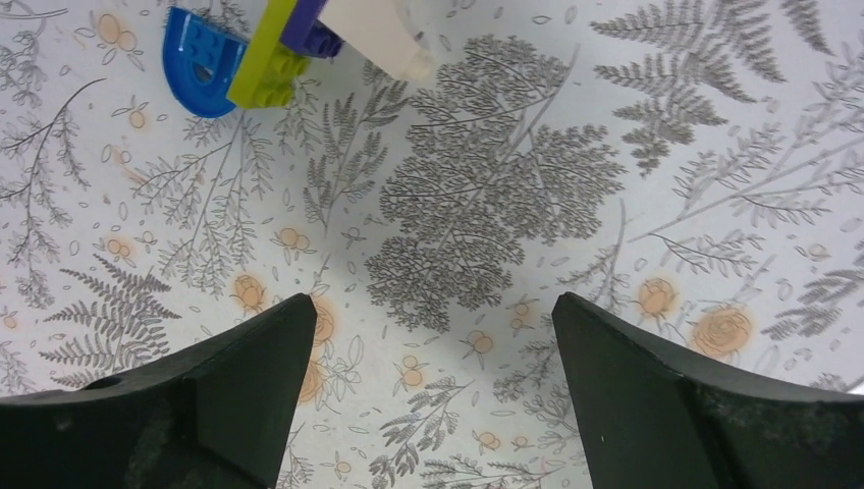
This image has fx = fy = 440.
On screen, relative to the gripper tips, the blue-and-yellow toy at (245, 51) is higher.
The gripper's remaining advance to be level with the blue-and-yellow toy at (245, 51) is 10.9 cm.
